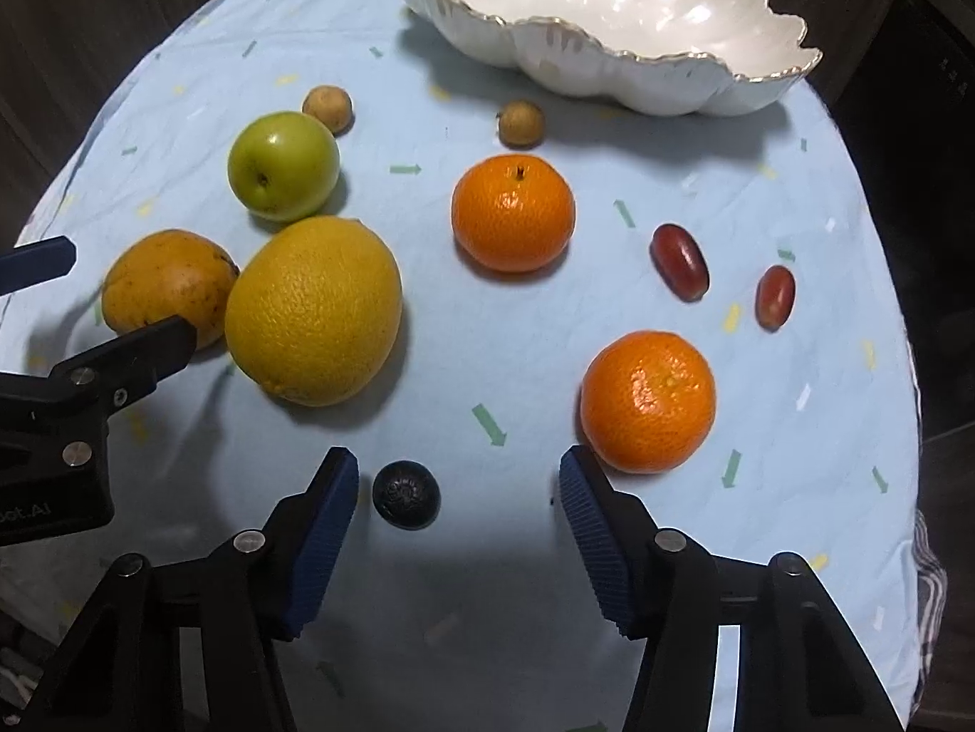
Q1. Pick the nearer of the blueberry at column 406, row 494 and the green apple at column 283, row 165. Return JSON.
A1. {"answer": "blueberry"}

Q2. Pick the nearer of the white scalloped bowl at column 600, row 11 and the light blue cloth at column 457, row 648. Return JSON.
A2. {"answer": "light blue cloth"}

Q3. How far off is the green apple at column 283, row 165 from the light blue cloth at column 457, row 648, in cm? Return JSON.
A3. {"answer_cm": 18}

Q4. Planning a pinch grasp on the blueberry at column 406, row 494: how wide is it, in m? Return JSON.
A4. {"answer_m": 0.02}

